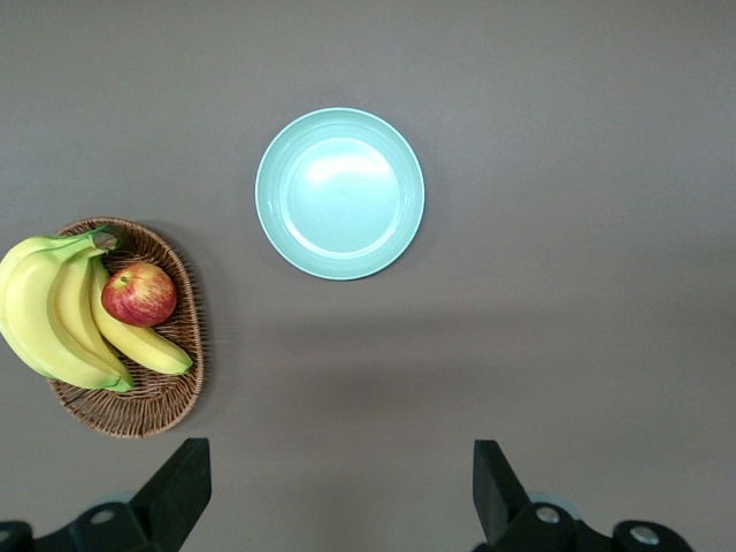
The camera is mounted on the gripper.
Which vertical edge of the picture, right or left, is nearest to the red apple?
Left
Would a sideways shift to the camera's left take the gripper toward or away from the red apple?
Toward
